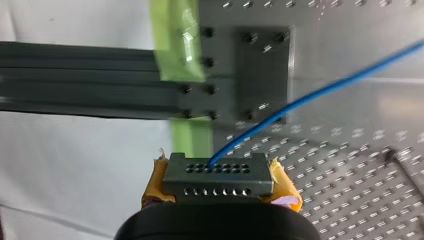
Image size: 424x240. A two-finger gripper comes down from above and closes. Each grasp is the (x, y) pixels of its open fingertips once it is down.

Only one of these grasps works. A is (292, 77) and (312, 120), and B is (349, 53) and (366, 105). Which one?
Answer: A

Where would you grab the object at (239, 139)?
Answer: [[296, 86], [306, 112]]

